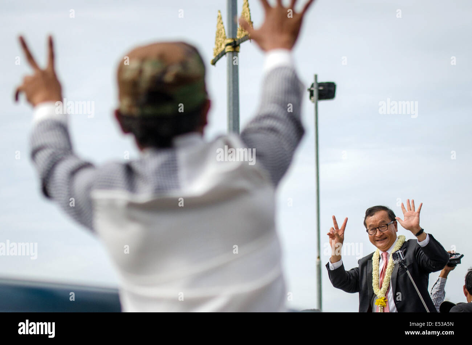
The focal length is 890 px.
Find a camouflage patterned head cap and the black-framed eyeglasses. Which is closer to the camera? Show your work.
Camouflage patterned head cap: at (162, 80), depth ≈ 206.2 cm
Black-framed eyeglasses: at (380, 228), depth ≈ 400.9 cm
Depths: 206.2 < 400.9
Answer: camouflage patterned head cap
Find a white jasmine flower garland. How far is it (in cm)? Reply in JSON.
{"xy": [387, 276], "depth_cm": 389.8}
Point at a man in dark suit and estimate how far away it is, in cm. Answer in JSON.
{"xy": [385, 242], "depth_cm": 400.9}
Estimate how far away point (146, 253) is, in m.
2.059
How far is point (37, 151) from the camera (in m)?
2.128
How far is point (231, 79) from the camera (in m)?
4.981
